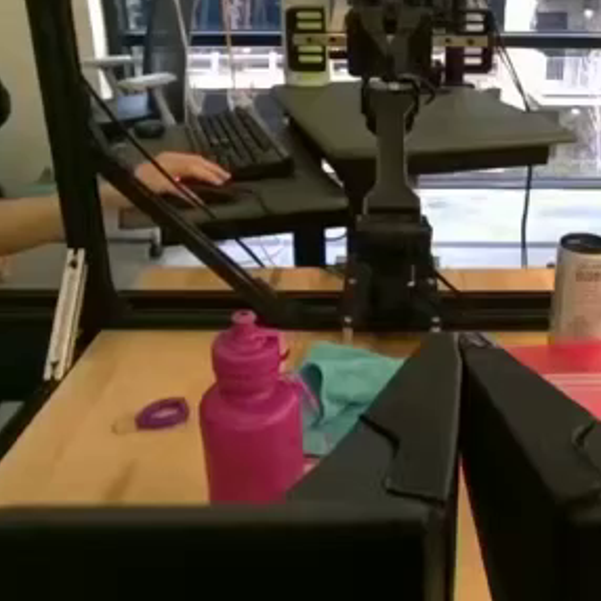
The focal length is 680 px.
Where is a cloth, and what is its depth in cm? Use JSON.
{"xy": [347, 375], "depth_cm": 68.5}
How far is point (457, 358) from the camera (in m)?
0.09
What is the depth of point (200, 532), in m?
0.04
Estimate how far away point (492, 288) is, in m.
0.95
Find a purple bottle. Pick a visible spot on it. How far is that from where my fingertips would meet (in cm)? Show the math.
Where the fingertips would meet: at (465, 357), depth: about 10.9 cm
Purple bottle: at (249, 406), depth: about 45.2 cm
Forward = object depth - fingertip depth = 45.2 - 10.9 = 34.3 cm
Right of the fingertips: about -11.0 cm
Down from the fingertips: about 9.1 cm
Straight-line distance = sqrt(forward^2 + right^2 + down^2) = sqrt(34.3^2 + (-11.0)^2 + 9.1^2) = 37.2 cm
